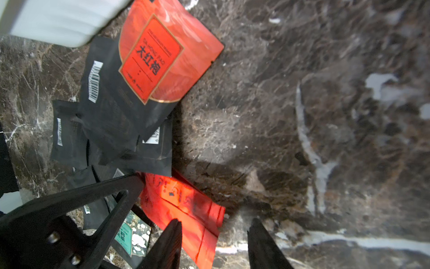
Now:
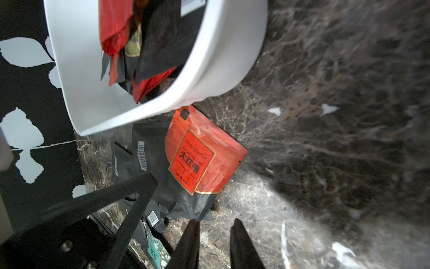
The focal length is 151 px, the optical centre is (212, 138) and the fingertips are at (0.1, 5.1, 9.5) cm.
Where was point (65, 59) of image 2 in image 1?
out of view
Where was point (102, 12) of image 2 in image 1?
out of view
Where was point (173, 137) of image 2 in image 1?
[132, 27]
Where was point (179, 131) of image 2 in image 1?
[141, 18]
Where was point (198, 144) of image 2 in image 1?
[163, 36]
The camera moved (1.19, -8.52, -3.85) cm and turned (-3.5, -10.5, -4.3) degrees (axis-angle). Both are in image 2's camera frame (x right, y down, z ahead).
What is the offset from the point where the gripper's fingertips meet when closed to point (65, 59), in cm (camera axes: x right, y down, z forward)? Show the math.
In image 1: out of view, so can't triangulate
Depth by eye ≈ 18.4 cm
Right of the camera ≈ -17.9 cm
Down from the camera ≈ -9.0 cm
Offset = (right, down, depth) - fingertips = (-17.9, -9.0, 18.4) - (0.1, 5.1, 9.5) = (-18.0, -14.1, 8.9) cm
Between the fingers? no
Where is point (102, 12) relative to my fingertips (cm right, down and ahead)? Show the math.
In image 1: out of view, so can't triangulate
Depth by eye ≈ 11.4 cm
Right of the camera ≈ -8.4 cm
Down from the camera ≈ -8.9 cm
Offset = (right, down, depth) - fingertips = (-8.4, -8.9, 11.4) - (0.1, 5.1, 9.5) = (-8.5, -14.0, 1.9) cm
Between the fingers? no
